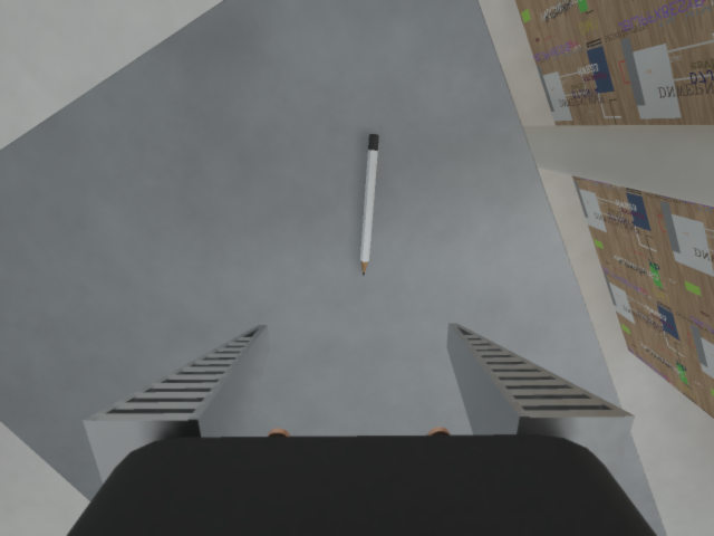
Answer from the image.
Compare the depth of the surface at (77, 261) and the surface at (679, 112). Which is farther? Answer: the surface at (679, 112)
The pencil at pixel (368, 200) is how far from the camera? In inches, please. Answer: 14.8 inches
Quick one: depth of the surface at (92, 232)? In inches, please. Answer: 15.4 inches
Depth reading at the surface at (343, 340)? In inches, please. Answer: 17.4 inches
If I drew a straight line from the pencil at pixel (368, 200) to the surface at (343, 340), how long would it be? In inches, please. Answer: 6.6 inches
